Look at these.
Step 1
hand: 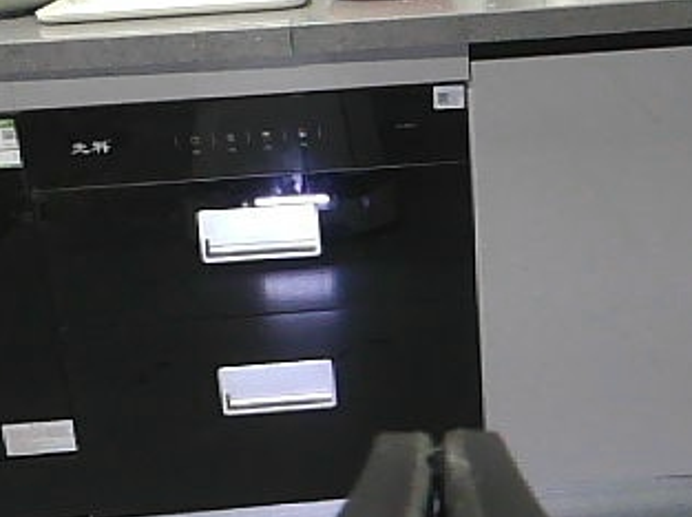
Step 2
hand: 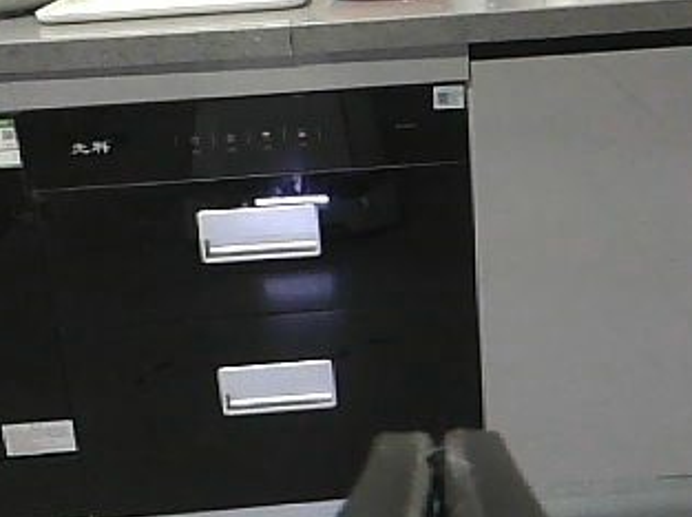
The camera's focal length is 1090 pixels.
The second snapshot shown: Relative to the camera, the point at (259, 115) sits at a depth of 1.4 m.
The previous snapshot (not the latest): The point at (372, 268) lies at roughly 1.5 m from the camera.
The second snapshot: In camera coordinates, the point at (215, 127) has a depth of 1.5 m.
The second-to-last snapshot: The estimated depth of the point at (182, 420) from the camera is 1.6 m.
